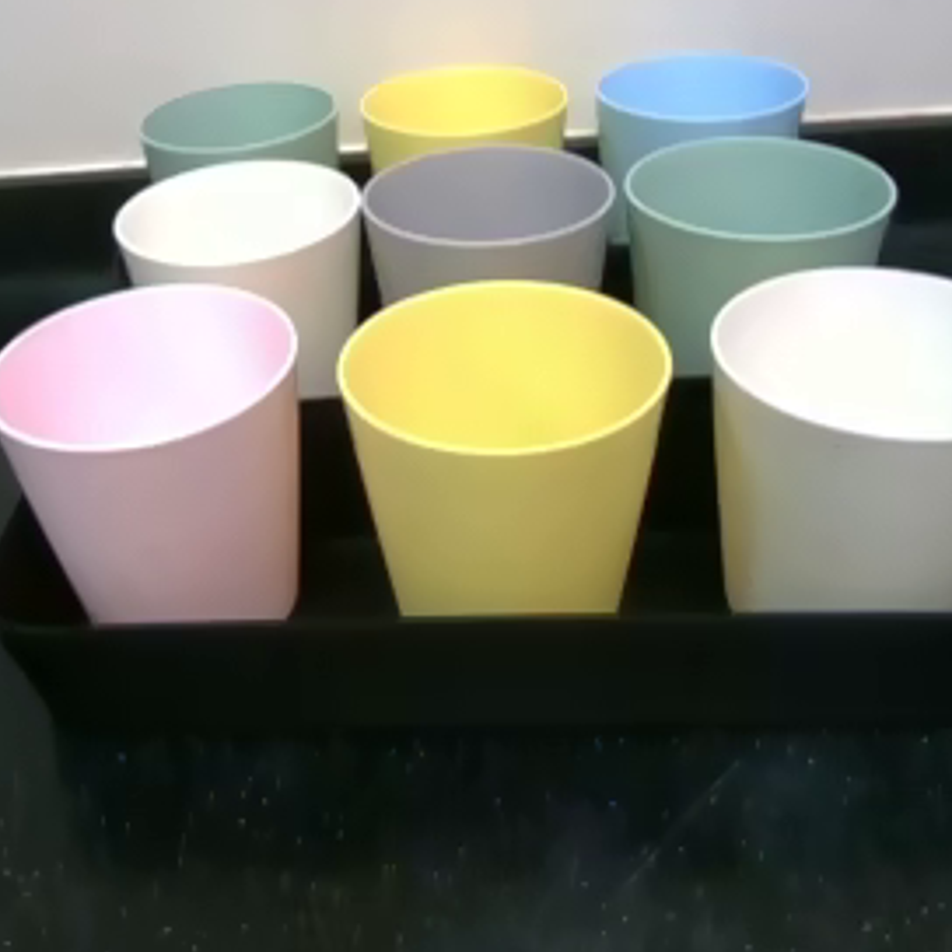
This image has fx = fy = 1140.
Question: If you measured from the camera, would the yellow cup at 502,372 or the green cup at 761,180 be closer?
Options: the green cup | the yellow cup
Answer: the yellow cup

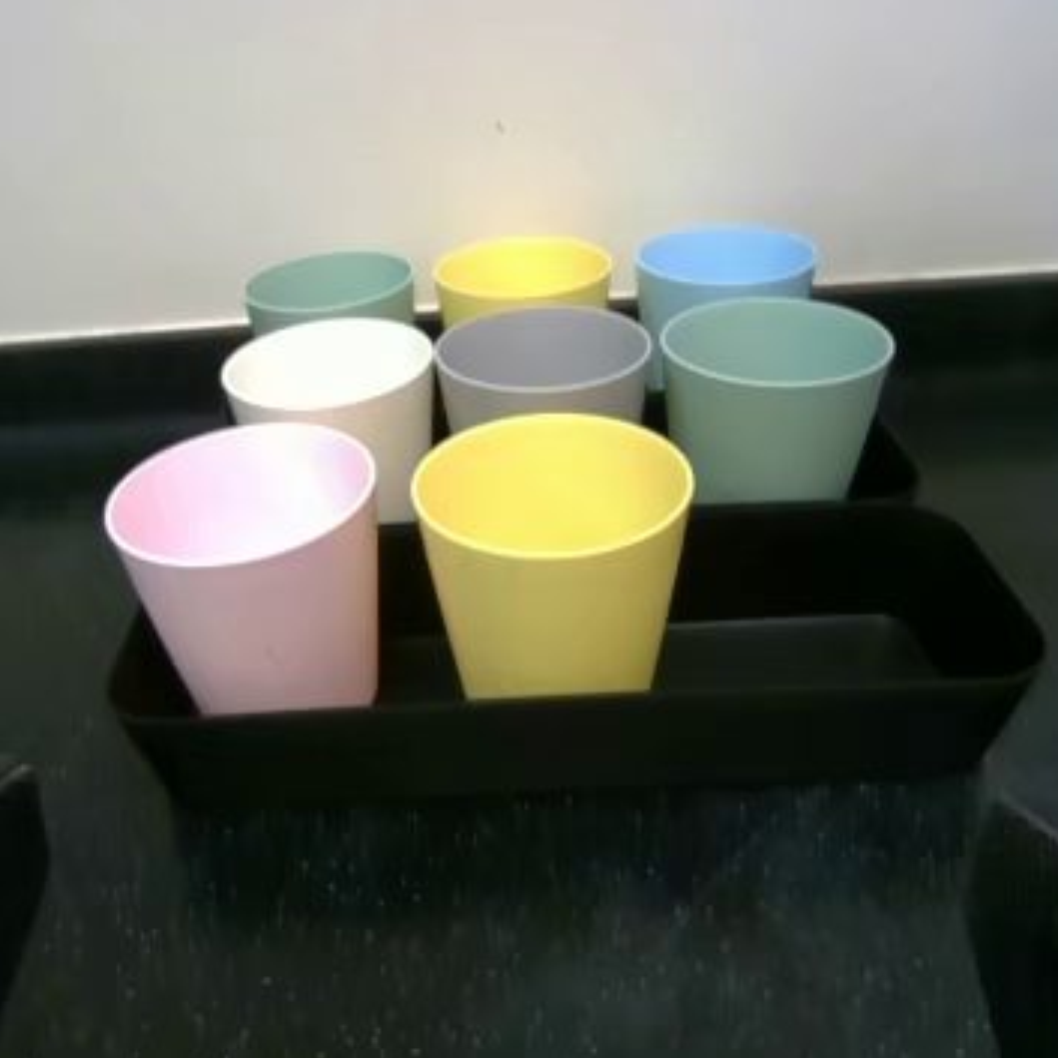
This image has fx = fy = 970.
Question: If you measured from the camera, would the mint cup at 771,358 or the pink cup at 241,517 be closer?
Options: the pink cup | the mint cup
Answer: the pink cup

